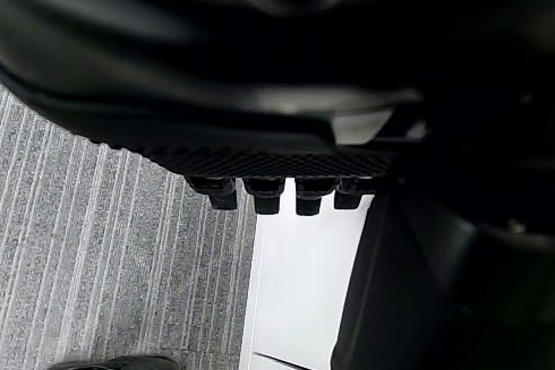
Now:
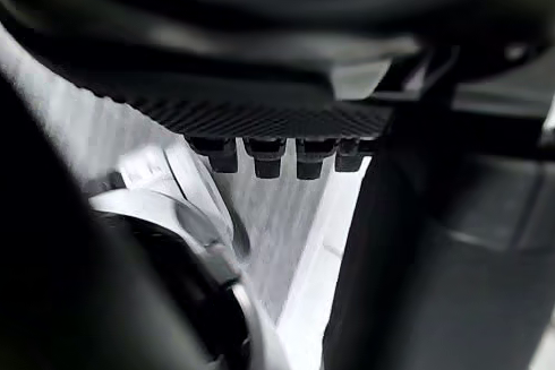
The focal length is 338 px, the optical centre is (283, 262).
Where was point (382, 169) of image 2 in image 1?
on the gripper
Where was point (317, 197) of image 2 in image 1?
[243, 283]
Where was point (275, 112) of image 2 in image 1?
on the gripper
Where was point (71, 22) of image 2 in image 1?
moved
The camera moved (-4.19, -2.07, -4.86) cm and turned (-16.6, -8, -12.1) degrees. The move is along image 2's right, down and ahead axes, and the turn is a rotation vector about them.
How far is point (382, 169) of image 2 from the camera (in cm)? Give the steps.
In image 1: it moves with the camera, so can't triangulate
Depth by eye ≈ 5.5 cm
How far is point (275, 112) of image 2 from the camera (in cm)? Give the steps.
In image 1: it moves with the camera, so can't triangulate
Depth by eye ≈ 6.5 cm
